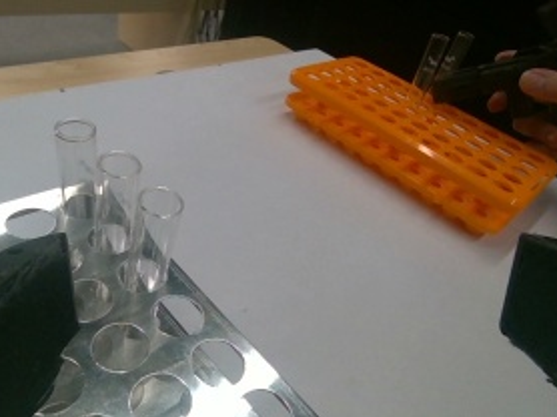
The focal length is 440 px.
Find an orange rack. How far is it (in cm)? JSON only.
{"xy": [471, 169], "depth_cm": 35.8}
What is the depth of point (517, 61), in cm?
38.9
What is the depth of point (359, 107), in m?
0.397
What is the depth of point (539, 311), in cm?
8.2
